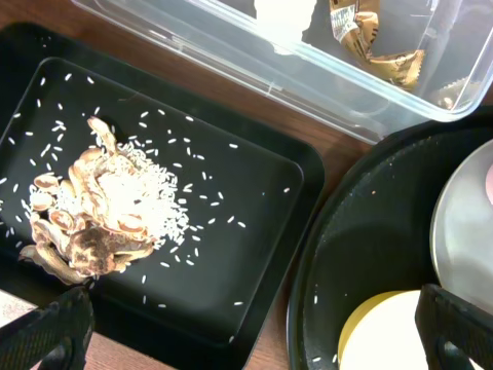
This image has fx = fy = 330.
(1) distance left right from fingers to the shallow black tray near (x=367, y=250)? (Unit: cm) No need to be exact. Tell me briefly.
Solution: About 9 centimeters right.
(2) How far off is the shallow black tray near (x=367, y=250) from whoever took this picture? (Unit: cm) No need to be exact. Tell me briefly.
Solution: 29 centimeters, roughly.
